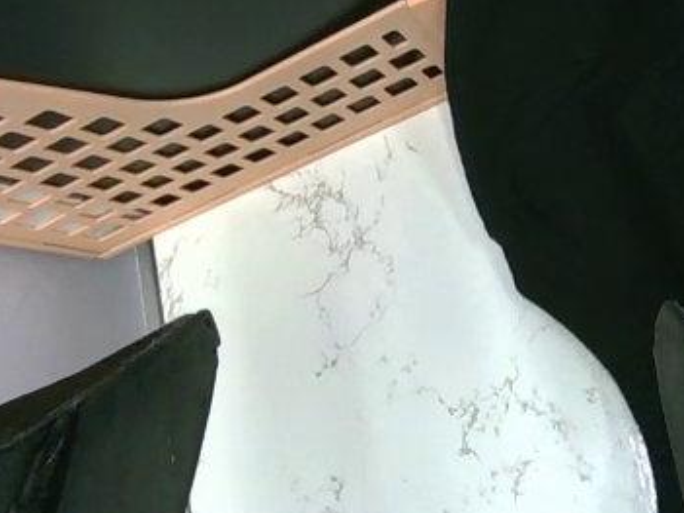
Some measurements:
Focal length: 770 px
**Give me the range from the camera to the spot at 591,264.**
12.7 inches

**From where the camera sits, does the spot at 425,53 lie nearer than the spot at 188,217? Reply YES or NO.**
YES

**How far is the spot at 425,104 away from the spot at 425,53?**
1.8 inches

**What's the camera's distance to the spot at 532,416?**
13.2 inches

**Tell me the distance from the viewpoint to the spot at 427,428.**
14.2 inches

